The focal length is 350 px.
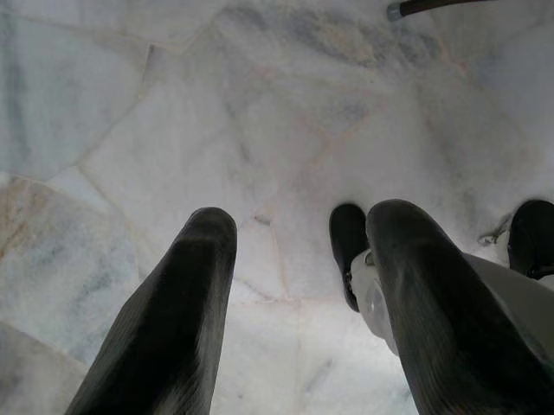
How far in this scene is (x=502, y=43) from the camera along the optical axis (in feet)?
1.98

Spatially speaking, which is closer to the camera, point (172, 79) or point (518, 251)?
point (518, 251)

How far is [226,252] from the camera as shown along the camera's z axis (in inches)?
3.39

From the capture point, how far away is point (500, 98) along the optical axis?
0.61m

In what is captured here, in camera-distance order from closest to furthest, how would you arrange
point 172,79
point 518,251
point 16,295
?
point 518,251 → point 172,79 → point 16,295

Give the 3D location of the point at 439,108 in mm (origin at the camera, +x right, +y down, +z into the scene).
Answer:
(280, -173, 621)

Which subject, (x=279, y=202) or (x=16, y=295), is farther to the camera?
(x=16, y=295)

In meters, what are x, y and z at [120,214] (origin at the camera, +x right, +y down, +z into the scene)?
(-0.313, 0.016, 0.696)

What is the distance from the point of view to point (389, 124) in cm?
63.0

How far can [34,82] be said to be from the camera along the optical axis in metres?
0.71

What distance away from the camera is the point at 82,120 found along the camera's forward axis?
697 mm

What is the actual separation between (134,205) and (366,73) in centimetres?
50.1

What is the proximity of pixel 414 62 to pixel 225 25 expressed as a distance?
34.7 cm

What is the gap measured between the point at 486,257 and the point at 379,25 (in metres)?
0.45

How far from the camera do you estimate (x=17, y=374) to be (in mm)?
746

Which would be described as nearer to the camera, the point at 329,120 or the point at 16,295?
the point at 329,120

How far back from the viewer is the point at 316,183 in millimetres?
647

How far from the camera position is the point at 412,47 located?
2.032ft

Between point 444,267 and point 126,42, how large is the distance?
76.4cm

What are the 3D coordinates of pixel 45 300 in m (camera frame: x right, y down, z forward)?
(-0.483, 0.193, 0.726)

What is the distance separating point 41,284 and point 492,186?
889 millimetres

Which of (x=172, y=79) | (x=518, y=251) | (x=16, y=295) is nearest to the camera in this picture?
(x=518, y=251)

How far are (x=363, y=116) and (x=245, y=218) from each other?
285 mm
